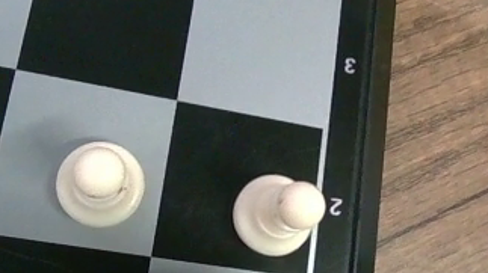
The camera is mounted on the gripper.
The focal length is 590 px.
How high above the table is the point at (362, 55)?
16 mm
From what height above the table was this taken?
134 mm
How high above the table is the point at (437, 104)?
0 mm
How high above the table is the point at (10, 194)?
17 mm
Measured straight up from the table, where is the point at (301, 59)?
16 mm
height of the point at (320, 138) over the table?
16 mm
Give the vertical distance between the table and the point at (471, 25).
0 mm
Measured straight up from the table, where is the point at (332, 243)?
16 mm
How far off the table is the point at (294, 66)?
16 mm
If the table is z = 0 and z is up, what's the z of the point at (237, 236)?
16 mm
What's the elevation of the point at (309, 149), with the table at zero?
16 mm
